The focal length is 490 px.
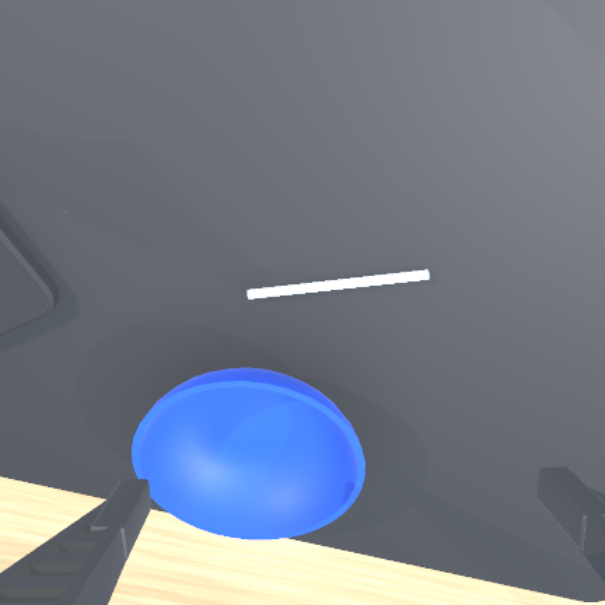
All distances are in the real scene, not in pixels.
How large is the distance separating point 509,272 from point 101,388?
180mm

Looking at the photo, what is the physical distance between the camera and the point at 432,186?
0.169 meters

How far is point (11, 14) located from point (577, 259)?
203mm

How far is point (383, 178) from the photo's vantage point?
0.549 feet

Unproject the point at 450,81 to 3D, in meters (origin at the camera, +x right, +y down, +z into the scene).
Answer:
(0.045, -0.067, 0.152)

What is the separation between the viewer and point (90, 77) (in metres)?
0.152

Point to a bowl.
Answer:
[249, 455]

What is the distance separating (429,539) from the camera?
271mm

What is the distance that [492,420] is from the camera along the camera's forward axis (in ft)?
0.734

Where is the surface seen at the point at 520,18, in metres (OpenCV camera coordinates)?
(0.062, -0.081, 0.143)

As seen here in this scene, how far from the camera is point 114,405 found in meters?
0.224

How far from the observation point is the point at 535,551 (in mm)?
274

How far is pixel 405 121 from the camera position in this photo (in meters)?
0.158
